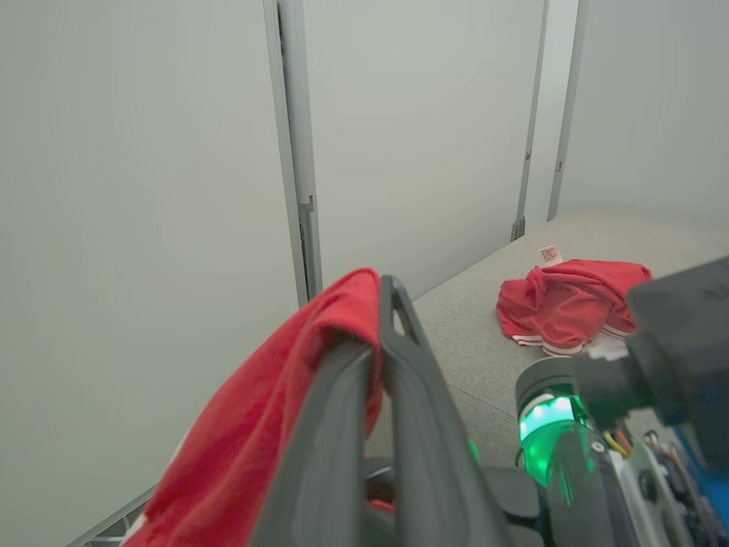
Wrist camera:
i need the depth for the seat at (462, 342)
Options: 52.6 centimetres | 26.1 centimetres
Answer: 52.6 centimetres
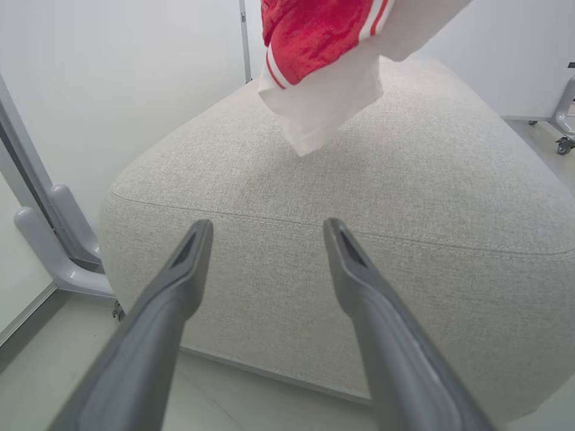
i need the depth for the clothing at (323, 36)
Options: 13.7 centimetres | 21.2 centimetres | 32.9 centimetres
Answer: 21.2 centimetres
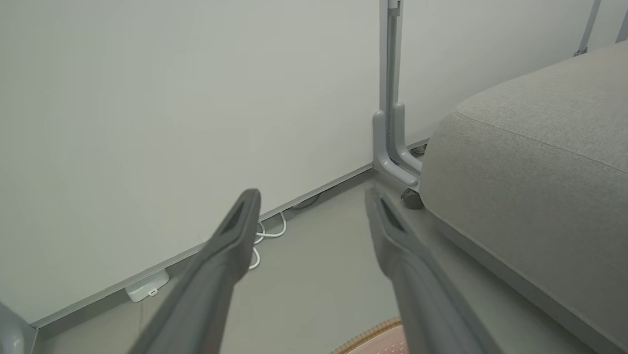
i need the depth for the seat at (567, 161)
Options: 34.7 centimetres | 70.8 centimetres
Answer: 34.7 centimetres
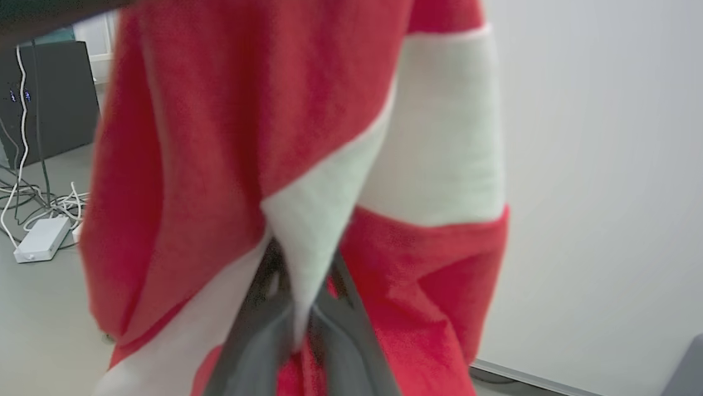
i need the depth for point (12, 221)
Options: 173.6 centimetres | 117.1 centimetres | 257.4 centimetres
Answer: 117.1 centimetres
